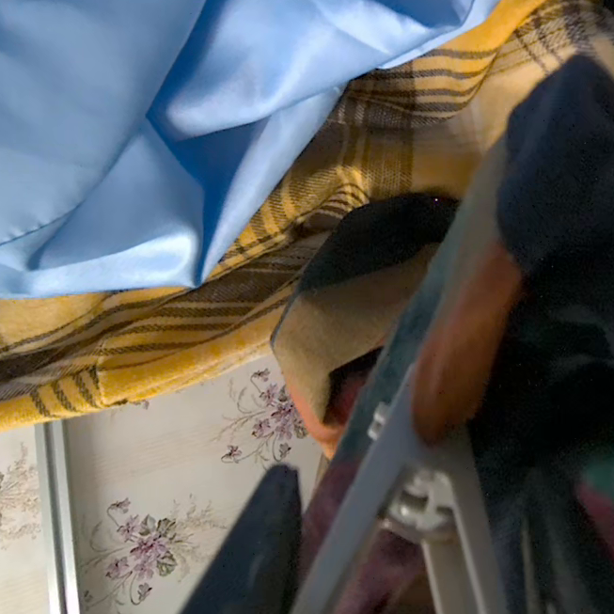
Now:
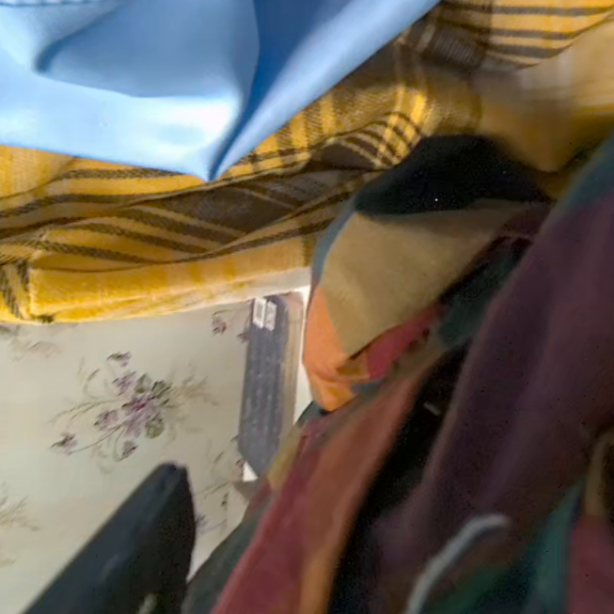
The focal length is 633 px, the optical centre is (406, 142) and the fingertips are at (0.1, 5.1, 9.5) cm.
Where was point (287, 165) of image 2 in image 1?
[271, 246]
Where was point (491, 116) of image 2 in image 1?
[419, 171]
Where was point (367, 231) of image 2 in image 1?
[307, 307]
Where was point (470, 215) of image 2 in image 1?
[400, 274]
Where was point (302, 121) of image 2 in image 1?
[269, 214]
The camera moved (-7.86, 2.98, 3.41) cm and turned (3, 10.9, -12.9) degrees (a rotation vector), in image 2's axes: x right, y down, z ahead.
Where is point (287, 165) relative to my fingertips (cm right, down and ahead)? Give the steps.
In image 1: (271, 246)
Lens distortion: small
Corrected for the turn = (271, 246) rotated by (-3, -10.9, 12.9) degrees = (111, 239)
Parallax in x = 111 - 287 = -176 px
Pixels from centre = 111 - 406 = -295 px
Depth = (focal length · move right - pixels from centre · move ahead) / parallax = (633 · (-7.86) - (-295) · 3.41) / (-176) = (-4975.38 - (-1005.95)) / (-176) = -3969.43 / (-176) = 22.6 cm
Right of the camera = (x - centre x) · depth / focal length = (287 - 406) · 22.6 / 633 = -4.2 cm
Down from the camera = (y - centre y) · depth / focal length = (165 - 142) · 22.6 / 633 = 0.8 cm
Offset = (right, down, depth) - fingertips = (-4.2, 0.8, 22.6) - (0.1, 5.1, 9.5) = (-4.3, -4.3, 13.1) cm
Would closing now pinch that exact spot? no
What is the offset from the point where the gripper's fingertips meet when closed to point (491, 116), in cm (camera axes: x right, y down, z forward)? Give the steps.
In image 1: (419, 171)
Lens distortion: small
Corrected for the turn = (419, 171) rotated by (-3, -10.9, 12.9) degrees = (288, 193)
Parallax in x = 288 - 491 = -203 px
Pixels from centre = 288 - 406 = -118 px
Depth = (focal length · move right - pixels from centre · move ahead) / parallax = (633 · (-7.86) - (-118) · 3.41) / (-203) = (-4975.38 - (-402.38)) / (-203) = -4573 / (-203) = 22.5 cm
Right of the camera = (x - centre x) · depth / focal length = (491 - 406) · 22.5 / 633 = 3.0 cm
Down from the camera = (y - centre y) · depth / focal length = (116 - 142) · 22.5 / 633 = -0.9 cm
Offset = (right, down, depth) - fingertips = (3.0, -0.9, 22.5) - (0.1, 5.1, 9.5) = (2.9, -6.0, 13.0) cm
Would closing now pinch that exact spot? no
